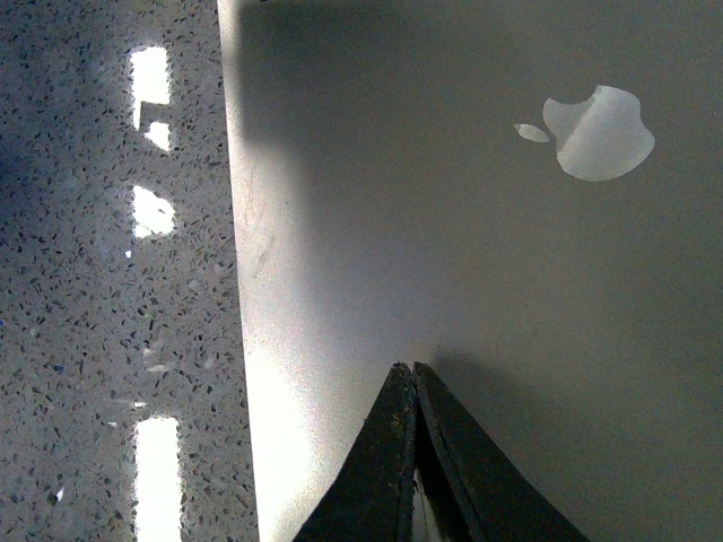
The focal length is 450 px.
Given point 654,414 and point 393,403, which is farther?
point 654,414

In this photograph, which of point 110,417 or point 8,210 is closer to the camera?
point 110,417

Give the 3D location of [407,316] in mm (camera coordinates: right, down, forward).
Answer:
(11, 10, 114)

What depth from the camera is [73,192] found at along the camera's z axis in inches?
6.01

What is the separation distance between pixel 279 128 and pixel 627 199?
105 millimetres

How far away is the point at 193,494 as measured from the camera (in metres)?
0.121

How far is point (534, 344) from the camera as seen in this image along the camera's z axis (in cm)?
11.1

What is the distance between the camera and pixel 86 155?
0.514 feet

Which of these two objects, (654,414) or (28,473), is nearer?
(654,414)

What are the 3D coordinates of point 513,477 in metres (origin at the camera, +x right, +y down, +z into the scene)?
(0.022, 0.030, 0.066)

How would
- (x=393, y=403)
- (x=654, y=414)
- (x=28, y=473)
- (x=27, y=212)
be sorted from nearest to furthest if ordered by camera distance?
(x=393, y=403) → (x=654, y=414) → (x=28, y=473) → (x=27, y=212)

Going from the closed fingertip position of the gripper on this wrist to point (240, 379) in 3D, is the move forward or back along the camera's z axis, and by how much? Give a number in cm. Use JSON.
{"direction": "forward", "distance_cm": 2.5}

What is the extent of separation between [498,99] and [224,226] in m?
0.092

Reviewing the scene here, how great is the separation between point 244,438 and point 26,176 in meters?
0.122

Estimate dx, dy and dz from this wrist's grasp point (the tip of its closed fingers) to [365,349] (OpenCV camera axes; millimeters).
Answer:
(-7, -4, 13)

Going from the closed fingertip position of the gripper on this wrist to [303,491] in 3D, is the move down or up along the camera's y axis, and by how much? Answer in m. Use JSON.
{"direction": "down", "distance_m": 0.031}

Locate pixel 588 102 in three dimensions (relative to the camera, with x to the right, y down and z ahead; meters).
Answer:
(0.067, -0.052, 0.133)

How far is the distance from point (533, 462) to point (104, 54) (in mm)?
198

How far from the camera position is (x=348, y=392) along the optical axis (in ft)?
0.366

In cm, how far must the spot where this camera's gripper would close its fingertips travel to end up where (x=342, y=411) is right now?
2.0

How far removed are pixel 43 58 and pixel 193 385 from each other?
0.466 feet

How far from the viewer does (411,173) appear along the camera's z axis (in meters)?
0.127

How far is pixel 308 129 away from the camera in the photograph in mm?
140

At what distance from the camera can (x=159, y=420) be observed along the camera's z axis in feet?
0.419

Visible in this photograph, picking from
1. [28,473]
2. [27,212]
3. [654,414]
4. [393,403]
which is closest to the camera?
[393,403]

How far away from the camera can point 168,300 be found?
138mm

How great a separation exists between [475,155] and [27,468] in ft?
0.511
